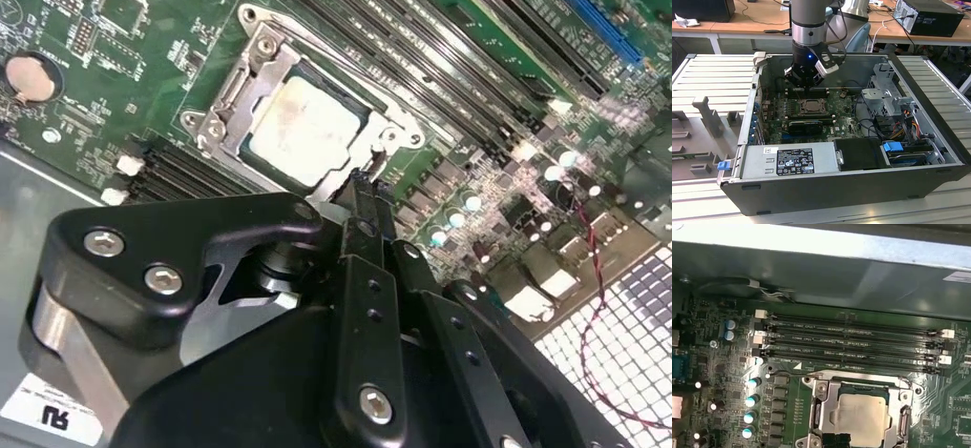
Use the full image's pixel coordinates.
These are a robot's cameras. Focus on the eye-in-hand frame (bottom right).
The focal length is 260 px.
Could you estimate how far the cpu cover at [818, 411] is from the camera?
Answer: 21.0 centimetres.
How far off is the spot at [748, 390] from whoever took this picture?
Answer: 21.6 centimetres.
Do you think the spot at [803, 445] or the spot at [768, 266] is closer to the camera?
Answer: The spot at [768, 266].
